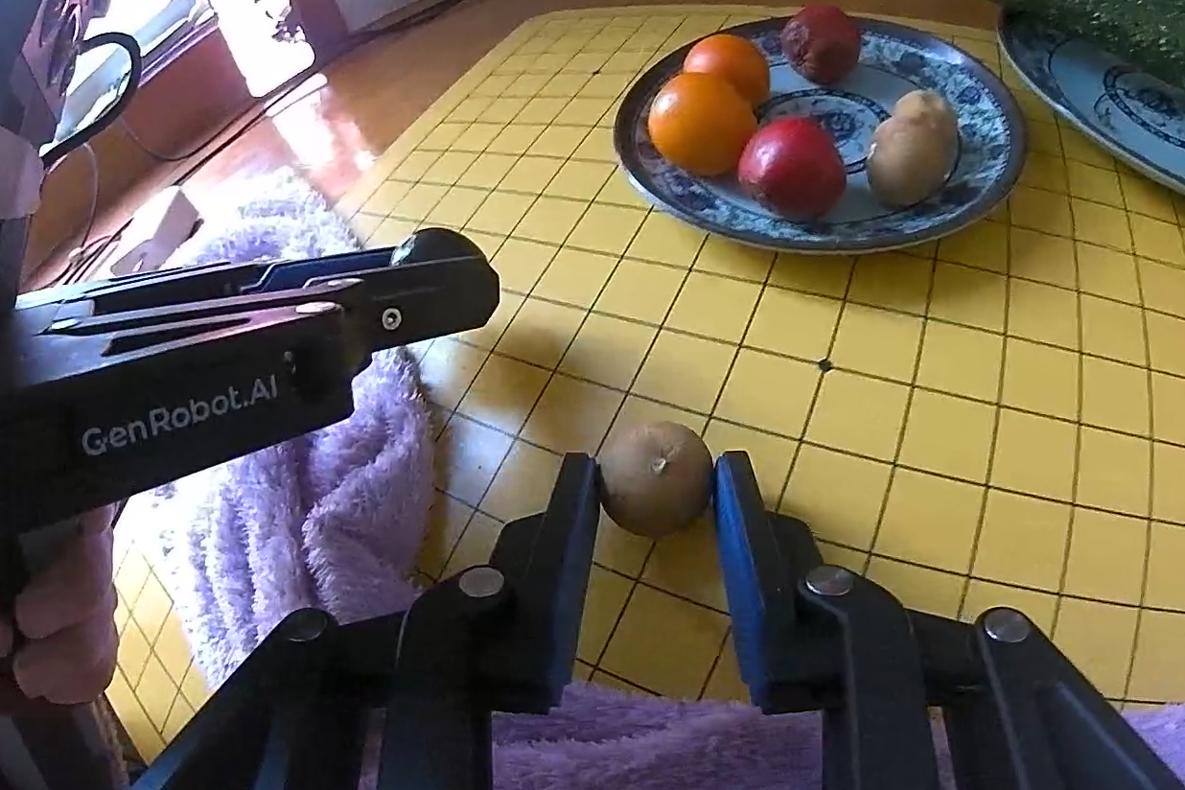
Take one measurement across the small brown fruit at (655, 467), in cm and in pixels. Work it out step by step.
Actual span ≈ 2.4 cm
Endpoints: (651, 422), (662, 537)
Span in pixels = √((662 − 651)² + (537 − 422)²) = 116 px
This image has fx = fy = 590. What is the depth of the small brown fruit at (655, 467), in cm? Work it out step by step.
Depth = focal length × actual span / span in pixels = 590 × 2.4 / 116 = 12.2 cm
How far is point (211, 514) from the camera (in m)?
0.13
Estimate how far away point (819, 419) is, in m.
0.14
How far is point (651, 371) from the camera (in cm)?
15.8
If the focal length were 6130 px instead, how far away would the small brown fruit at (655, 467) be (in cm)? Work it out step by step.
Depth = focal length × actual span / span in pixels = 6130 × 2.4 / 116 = 126.8 cm
